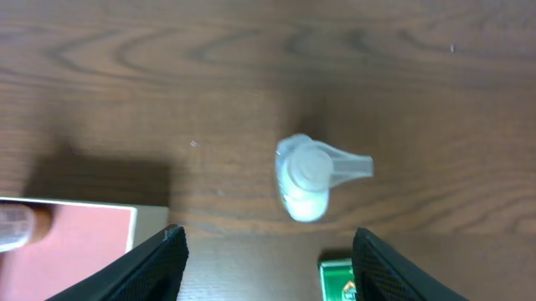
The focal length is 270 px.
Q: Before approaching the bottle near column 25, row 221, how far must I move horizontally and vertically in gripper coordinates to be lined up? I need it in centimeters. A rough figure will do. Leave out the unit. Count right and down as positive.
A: [-27, 12]
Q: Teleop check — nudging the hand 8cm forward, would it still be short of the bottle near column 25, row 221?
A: Yes.
